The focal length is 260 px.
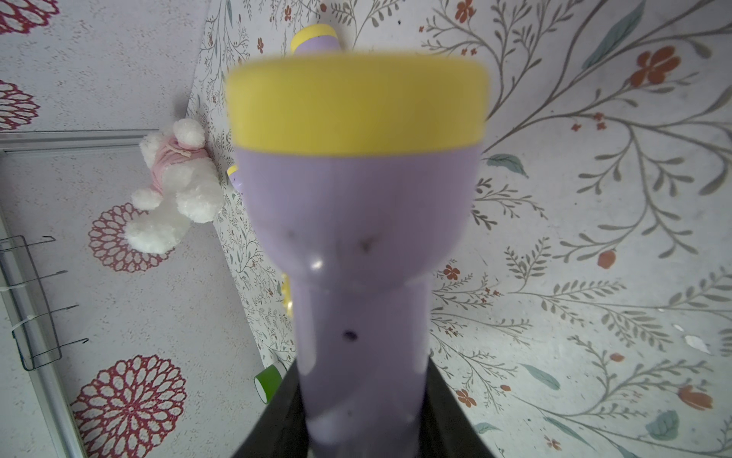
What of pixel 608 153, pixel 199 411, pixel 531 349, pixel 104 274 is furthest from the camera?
pixel 199 411

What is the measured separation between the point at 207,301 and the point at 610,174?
0.86 m

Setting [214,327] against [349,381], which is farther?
[214,327]

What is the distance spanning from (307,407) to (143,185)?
2.837 feet

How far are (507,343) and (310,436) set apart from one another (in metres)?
0.19

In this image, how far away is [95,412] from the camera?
1.797ft

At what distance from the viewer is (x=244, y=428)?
71.8 cm

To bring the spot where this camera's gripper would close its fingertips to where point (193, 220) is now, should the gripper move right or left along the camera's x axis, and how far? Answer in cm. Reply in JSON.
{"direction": "left", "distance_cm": 31.1}

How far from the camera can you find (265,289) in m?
0.56

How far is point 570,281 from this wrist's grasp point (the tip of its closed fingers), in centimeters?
15.5

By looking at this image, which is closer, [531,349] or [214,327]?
[531,349]

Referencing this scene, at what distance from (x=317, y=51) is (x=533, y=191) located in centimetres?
20.0

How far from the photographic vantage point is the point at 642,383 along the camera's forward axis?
155mm

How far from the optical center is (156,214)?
478 millimetres

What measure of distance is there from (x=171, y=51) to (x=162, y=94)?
128 millimetres

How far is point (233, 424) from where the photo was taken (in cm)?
70.2

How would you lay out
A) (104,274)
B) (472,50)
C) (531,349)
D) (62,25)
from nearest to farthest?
(472,50) < (531,349) < (62,25) < (104,274)

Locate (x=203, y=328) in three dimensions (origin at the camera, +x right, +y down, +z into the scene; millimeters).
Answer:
(-442, 269, 707)

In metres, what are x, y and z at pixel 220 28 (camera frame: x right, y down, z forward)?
(-0.227, -0.292, 0.408)

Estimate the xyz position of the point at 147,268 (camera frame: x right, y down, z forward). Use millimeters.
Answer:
(-556, 107, 660)

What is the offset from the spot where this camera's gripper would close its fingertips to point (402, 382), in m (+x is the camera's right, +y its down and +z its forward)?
(0.010, -0.011, -0.026)

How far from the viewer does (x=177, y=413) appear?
0.63 meters

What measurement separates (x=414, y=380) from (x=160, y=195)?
0.69 m

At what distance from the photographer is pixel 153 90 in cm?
57.7

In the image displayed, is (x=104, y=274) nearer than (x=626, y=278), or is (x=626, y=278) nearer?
(x=626, y=278)

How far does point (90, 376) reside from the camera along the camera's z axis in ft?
1.82

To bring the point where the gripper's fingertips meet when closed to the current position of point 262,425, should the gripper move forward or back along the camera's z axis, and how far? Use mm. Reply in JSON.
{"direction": "back", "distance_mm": 32}
